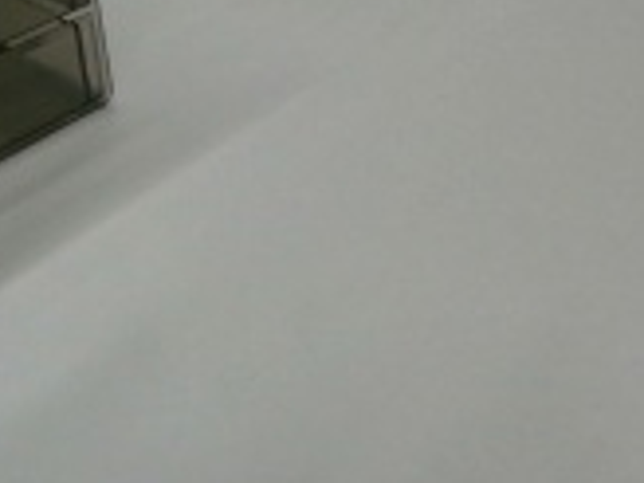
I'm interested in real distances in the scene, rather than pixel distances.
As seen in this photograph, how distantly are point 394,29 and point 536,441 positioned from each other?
0.188 metres

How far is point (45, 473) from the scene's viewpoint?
17.5 cm

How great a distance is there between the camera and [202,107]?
0.921 feet

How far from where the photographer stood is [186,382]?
0.634 ft

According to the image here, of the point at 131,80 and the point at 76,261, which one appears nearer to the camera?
the point at 76,261

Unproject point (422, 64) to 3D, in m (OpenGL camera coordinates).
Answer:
(0.035, 0.063, -0.305)

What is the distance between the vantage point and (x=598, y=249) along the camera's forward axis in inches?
9.09

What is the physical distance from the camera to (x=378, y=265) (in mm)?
225

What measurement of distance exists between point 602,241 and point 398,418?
8.2 cm

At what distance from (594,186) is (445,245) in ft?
0.172

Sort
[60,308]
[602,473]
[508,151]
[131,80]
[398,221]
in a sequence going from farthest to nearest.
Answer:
[131,80] > [508,151] > [398,221] > [60,308] > [602,473]

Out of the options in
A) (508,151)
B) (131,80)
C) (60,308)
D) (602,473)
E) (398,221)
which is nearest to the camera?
(602,473)

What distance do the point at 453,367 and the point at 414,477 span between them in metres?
0.031

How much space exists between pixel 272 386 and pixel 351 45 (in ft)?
0.532

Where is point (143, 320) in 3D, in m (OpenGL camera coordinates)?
(-0.044, -0.019, -0.207)

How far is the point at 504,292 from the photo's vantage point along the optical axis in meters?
0.217

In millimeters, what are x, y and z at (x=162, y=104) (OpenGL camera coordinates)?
(-54, 47, -283)

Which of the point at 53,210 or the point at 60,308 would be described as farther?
the point at 53,210

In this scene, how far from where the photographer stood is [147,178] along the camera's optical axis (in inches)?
9.89

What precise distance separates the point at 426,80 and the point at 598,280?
10.4 cm

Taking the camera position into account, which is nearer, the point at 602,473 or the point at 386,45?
the point at 602,473

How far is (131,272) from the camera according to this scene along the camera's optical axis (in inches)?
8.66

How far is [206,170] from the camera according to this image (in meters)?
0.254
